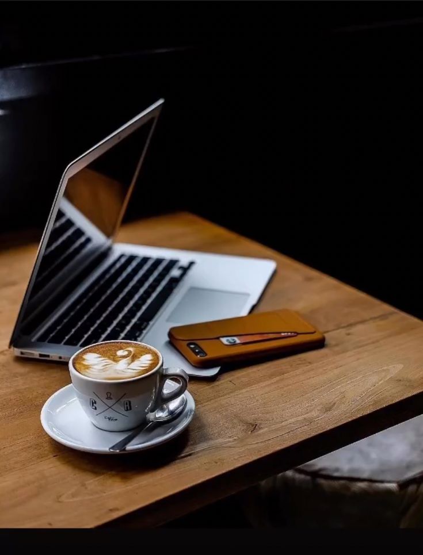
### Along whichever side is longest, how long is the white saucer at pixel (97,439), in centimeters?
Roughly 13cm.

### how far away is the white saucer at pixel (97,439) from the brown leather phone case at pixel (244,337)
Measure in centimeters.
Roughly 23cm.

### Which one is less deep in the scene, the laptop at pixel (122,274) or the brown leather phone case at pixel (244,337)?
The brown leather phone case.

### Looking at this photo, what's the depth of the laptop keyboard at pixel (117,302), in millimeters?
Roughly 1278mm.

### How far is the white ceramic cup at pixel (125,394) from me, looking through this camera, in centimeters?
Roughly 101cm.

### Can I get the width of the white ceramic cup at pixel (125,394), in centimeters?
Roughly 10cm.

